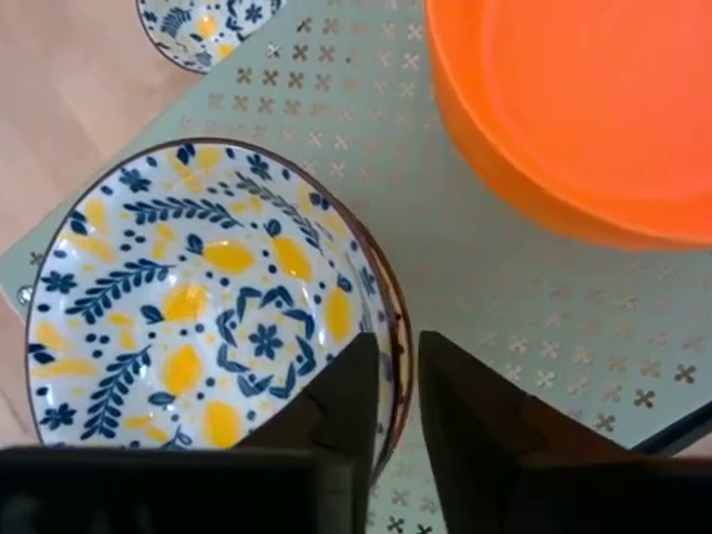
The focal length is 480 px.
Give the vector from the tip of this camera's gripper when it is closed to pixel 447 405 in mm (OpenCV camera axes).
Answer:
(8, 2, -34)

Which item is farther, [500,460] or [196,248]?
[196,248]

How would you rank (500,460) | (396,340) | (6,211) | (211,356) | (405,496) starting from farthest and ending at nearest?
(6,211)
(405,496)
(211,356)
(396,340)
(500,460)

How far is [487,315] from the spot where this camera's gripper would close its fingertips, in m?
0.087

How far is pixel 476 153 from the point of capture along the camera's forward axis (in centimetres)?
12.3

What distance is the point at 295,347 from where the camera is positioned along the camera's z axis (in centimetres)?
16.2

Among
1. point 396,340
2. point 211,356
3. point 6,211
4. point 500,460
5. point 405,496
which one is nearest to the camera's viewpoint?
point 500,460

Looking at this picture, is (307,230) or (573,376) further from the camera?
(573,376)

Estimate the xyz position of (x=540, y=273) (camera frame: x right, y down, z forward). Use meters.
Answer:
(0.069, 0.003, 0.182)

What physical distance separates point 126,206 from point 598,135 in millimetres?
141

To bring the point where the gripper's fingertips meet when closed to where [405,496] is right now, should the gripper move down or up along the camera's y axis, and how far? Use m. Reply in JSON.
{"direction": "down", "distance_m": 0.070}

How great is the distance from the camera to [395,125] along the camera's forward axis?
0.627ft

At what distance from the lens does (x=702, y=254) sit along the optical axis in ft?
0.569

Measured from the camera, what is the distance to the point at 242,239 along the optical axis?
6.18 inches

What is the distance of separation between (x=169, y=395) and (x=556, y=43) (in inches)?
6.68

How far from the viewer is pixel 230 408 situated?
166 millimetres

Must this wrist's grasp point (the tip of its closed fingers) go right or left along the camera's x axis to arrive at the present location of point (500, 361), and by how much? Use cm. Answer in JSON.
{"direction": "right", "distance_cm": 4.9}

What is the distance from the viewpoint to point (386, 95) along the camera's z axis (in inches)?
7.55

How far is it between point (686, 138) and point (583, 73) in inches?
1.32

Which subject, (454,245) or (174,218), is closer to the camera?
(174,218)

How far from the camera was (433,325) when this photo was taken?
0.188m

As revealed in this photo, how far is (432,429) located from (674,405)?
0.455ft

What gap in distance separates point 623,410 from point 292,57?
18.8cm

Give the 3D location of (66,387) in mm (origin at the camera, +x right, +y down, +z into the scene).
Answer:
(-93, 39, 149)

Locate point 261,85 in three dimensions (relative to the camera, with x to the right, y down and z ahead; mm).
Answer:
(-40, -76, 200)

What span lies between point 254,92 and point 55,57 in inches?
10.91

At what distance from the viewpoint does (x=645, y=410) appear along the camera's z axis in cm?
17.7
